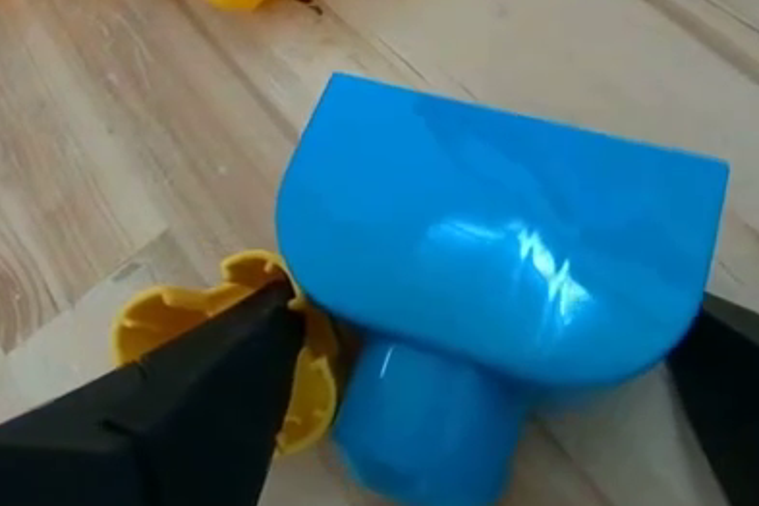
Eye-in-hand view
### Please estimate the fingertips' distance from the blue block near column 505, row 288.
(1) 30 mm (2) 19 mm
1

